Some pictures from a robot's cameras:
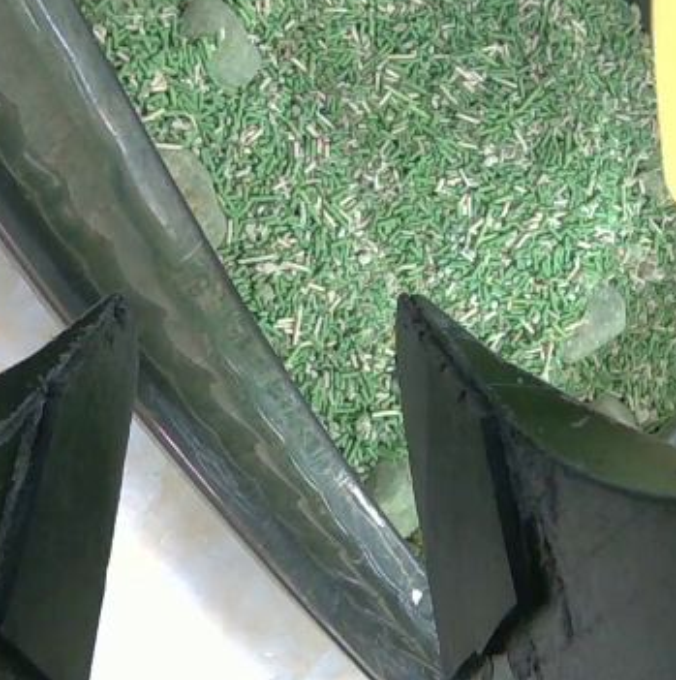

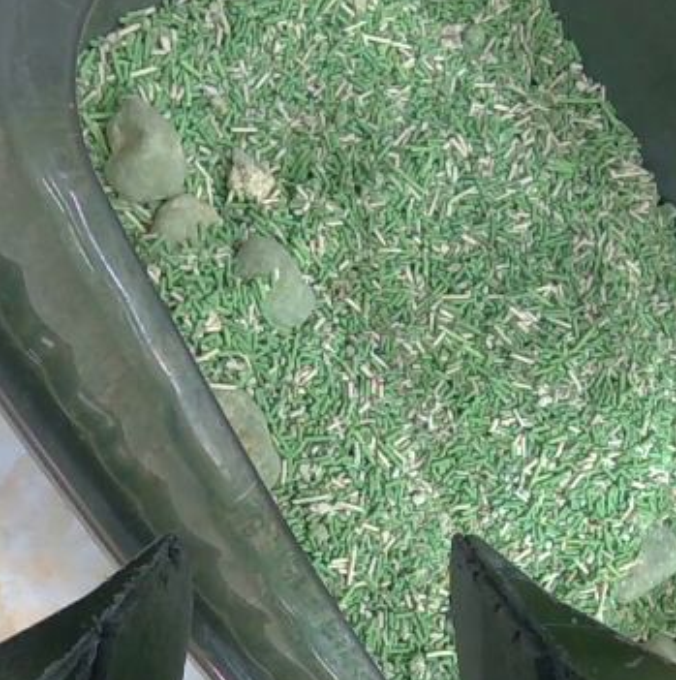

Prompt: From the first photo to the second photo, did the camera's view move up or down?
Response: up

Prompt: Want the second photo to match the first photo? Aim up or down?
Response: down

